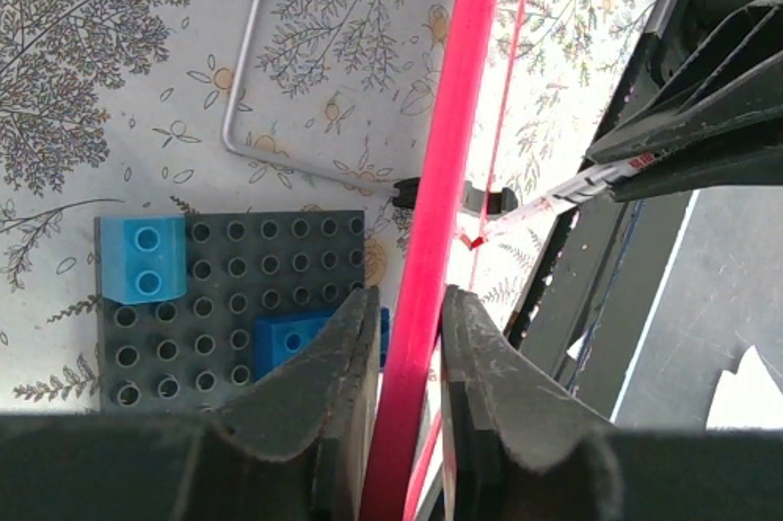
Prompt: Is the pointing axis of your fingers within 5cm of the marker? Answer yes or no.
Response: no

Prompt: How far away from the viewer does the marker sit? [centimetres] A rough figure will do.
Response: 25

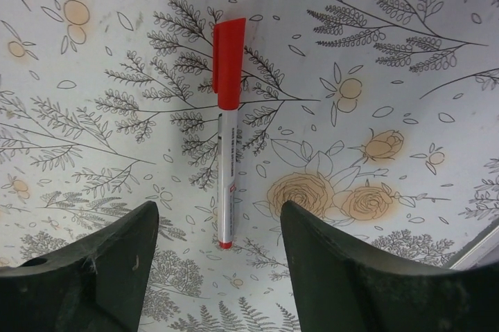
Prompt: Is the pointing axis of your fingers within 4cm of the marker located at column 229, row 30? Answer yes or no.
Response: no

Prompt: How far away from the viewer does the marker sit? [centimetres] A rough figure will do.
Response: 13

